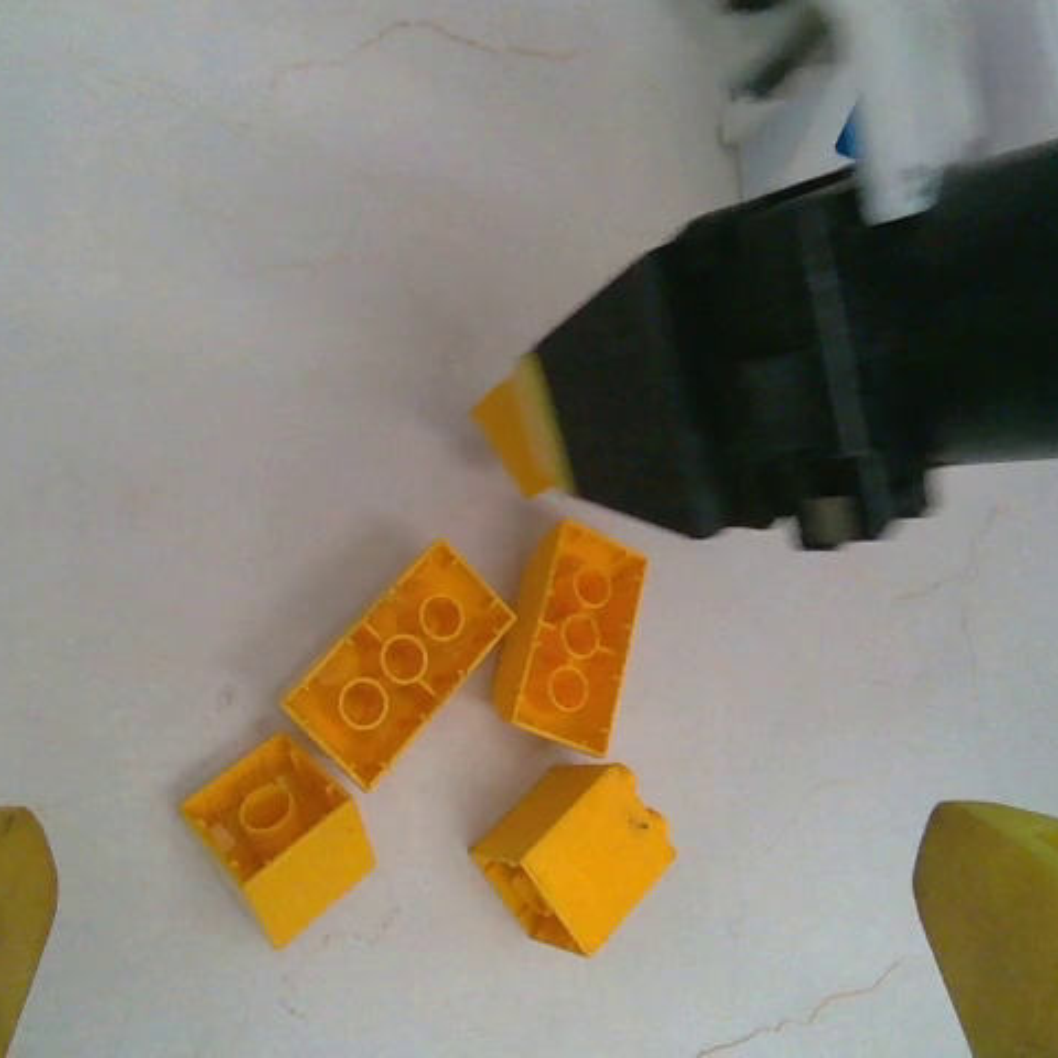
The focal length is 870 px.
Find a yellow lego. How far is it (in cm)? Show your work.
Position in the image: (578, 854)
Edge pixels: (517, 917), (635, 795)
Span in pixels = sqrt((635 - 517)^2 + (917 - 795)^2) = 170 px
True span: about 4.8 cm
Distance = focal length * true span / span in pixels = 870 * 4.8 / 170 = 24.6 cm
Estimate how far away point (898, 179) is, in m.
0.15
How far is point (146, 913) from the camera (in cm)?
20.6
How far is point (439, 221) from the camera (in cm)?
29.5
